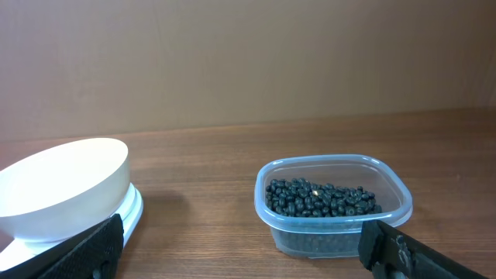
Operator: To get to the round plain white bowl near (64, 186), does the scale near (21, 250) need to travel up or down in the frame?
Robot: up
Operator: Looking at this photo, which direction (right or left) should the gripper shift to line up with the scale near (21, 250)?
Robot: left
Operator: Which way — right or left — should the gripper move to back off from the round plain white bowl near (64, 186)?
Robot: right
